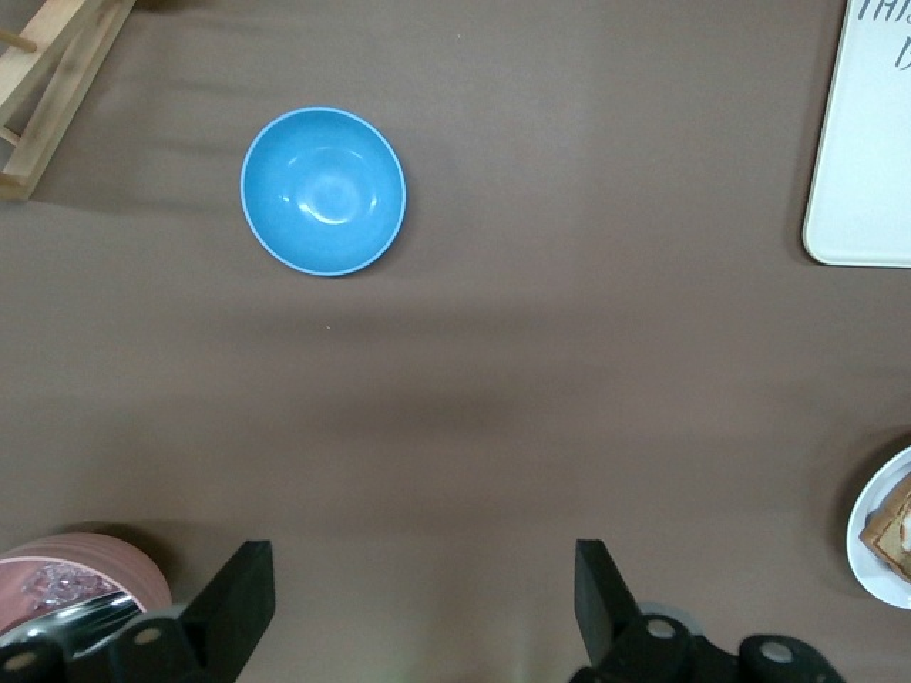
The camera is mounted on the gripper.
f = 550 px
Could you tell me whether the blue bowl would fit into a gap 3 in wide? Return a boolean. false
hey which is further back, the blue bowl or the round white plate round white plate
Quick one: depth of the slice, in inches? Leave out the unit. 23.2
